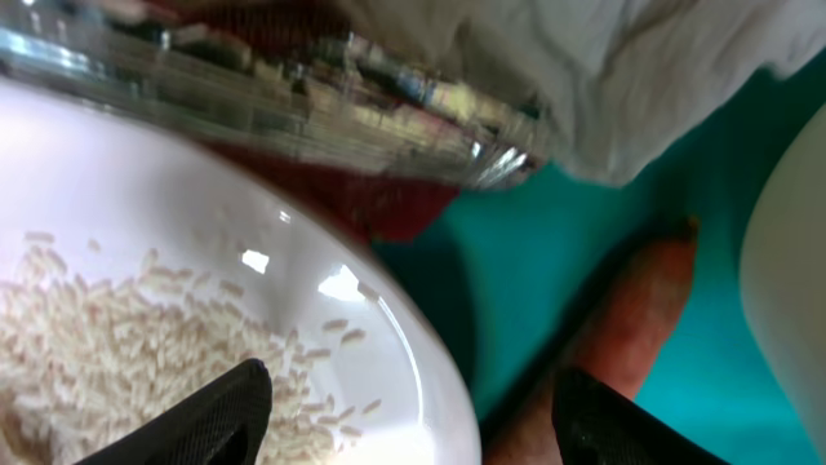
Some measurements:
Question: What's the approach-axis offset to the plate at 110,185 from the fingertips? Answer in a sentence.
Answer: Along where the gripper points, the separation between its tips and the plate at 110,185 is 12 millimeters.

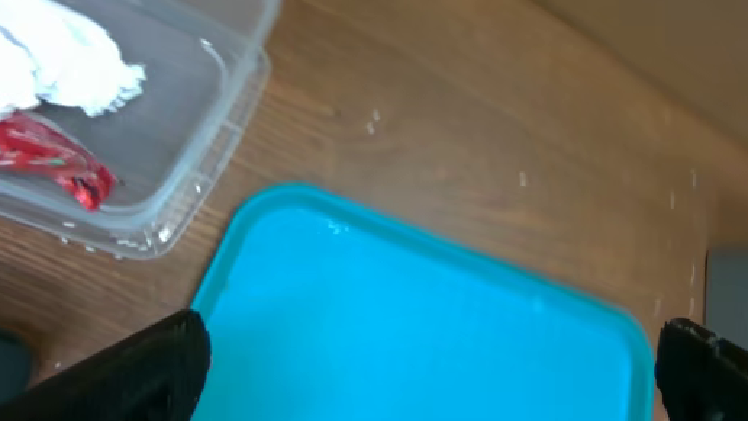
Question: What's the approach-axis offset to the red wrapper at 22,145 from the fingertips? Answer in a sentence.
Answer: Along where the gripper points, the separation between its tips and the red wrapper at 22,145 is 185 millimeters.

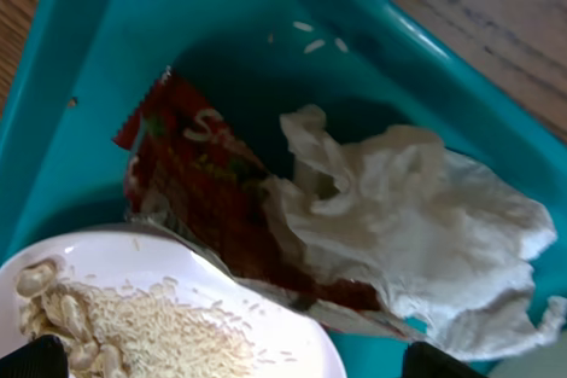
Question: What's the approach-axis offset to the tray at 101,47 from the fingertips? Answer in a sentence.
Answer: Along where the gripper points, the separation between its tips and the tray at 101,47 is 79 millimeters.

